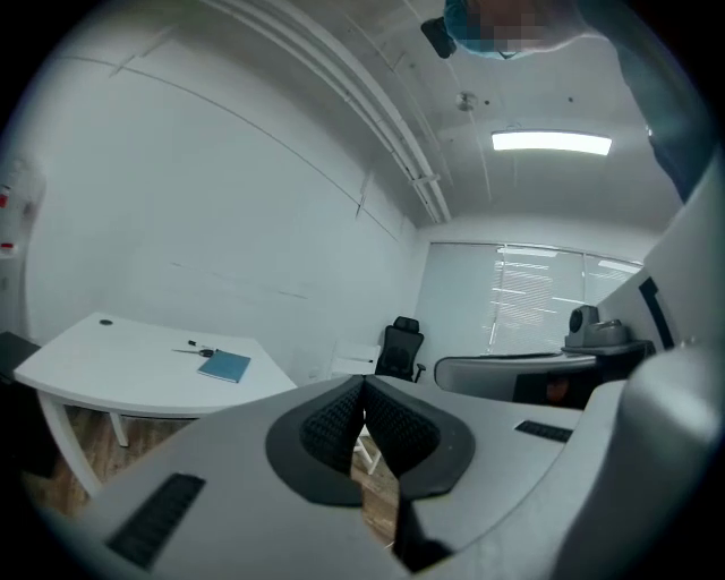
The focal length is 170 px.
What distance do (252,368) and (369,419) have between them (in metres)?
0.72

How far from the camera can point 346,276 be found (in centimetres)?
169.8

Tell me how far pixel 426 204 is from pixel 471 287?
4.184 ft

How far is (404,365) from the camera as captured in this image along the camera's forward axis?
6.646 ft

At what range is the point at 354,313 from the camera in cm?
184.5

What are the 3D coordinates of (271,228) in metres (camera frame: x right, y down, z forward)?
(-0.646, -0.453, 1.102)

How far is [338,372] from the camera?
1.16 m

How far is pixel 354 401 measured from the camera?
94 mm

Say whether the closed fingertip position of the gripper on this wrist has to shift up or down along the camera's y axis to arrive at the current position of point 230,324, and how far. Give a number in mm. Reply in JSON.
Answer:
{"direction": "down", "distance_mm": 168}

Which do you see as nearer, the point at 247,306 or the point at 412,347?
the point at 247,306

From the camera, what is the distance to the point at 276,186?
1.07 meters

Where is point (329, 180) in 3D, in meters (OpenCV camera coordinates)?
(-0.296, -1.006, 1.381)

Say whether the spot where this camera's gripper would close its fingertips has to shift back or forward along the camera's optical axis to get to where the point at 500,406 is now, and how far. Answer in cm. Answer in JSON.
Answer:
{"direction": "back", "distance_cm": 5.5}

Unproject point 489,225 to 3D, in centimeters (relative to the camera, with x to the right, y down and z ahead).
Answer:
(179.5, -91.9, 198.6)

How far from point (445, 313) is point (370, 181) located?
6.281 feet

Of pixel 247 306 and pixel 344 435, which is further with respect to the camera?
pixel 247 306

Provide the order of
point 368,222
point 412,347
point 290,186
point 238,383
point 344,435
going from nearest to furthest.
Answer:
point 344,435, point 238,383, point 290,186, point 368,222, point 412,347

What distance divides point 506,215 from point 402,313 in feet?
6.88

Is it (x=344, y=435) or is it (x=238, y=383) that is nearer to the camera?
(x=344, y=435)

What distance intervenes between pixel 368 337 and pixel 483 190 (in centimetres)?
276.9

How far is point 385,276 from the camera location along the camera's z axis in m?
2.20

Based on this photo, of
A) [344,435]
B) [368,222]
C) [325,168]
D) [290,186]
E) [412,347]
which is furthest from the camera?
[412,347]

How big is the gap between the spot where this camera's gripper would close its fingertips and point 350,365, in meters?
1.20

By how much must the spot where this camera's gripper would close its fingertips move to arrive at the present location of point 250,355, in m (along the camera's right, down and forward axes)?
(-0.534, 0.250, 0.594)

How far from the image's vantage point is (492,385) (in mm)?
81

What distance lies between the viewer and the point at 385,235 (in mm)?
2097

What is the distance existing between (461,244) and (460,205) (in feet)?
2.22
